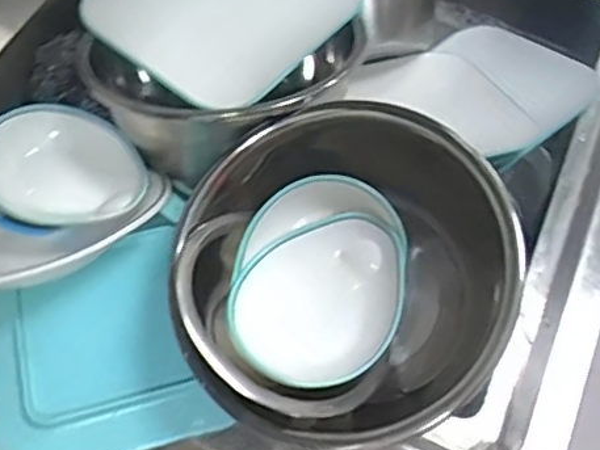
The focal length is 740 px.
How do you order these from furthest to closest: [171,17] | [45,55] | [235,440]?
[171,17] > [45,55] > [235,440]

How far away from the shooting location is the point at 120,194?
2.076 ft

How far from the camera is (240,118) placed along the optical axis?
579 mm

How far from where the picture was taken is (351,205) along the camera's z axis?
0.578 m

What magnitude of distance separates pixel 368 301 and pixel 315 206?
0.290 ft

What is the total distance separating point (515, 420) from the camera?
624mm

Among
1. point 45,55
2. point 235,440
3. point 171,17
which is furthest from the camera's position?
point 171,17

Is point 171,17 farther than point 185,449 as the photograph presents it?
Yes

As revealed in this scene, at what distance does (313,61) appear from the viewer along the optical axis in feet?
2.270

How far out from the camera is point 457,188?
55.9 centimetres

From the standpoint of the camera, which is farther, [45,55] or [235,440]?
[45,55]

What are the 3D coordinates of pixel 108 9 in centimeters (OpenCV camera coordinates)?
(-21.1, -23.7, 79.9)

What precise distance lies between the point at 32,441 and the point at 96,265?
0.487 ft

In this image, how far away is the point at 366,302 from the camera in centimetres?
60.2

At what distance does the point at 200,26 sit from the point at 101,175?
0.237 metres

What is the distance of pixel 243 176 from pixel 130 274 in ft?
0.422

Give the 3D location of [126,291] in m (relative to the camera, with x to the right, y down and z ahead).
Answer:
(-0.145, 0.056, 0.621)

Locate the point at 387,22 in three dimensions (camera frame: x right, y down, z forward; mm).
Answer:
(97, -224, 804)

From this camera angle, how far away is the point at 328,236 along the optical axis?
0.595 meters

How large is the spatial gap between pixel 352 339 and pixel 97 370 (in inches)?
8.05

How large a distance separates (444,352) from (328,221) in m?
0.145

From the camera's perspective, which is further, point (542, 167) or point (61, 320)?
point (542, 167)

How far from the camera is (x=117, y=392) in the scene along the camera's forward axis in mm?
578
